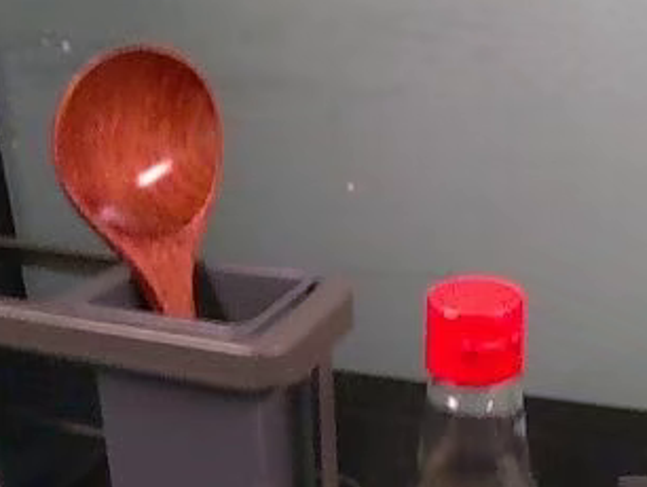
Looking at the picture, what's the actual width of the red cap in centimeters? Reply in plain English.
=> From the image, the width of the red cap is estimated at 2.7 cm.
